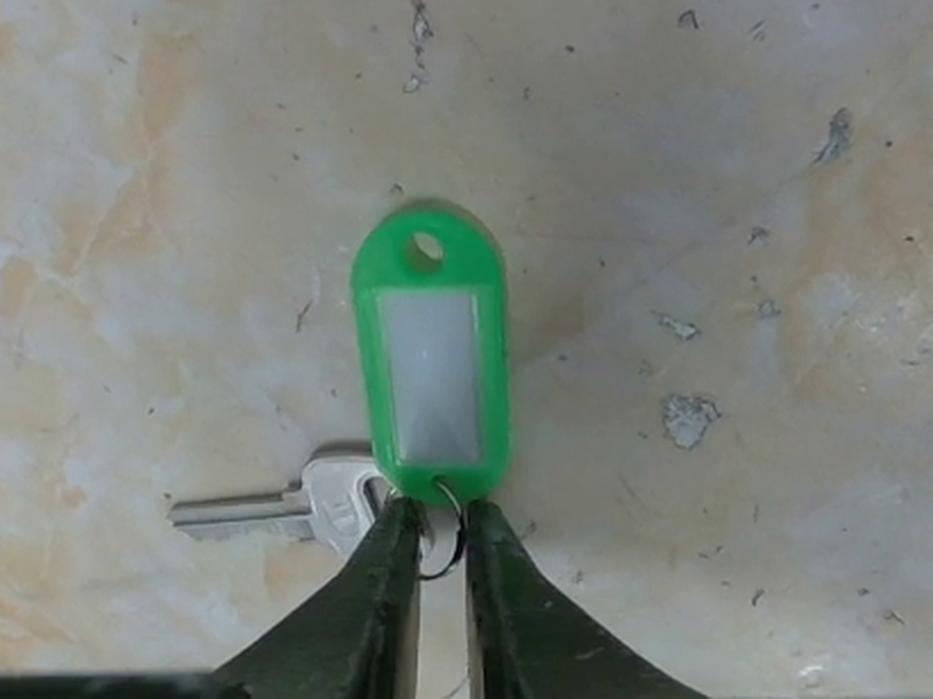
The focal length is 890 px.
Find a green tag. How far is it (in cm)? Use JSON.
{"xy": [425, 271], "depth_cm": 12.8}
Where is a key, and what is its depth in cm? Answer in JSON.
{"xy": [330, 509], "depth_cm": 15.7}
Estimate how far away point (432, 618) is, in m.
0.17
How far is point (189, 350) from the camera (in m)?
0.15
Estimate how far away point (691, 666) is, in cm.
15.2
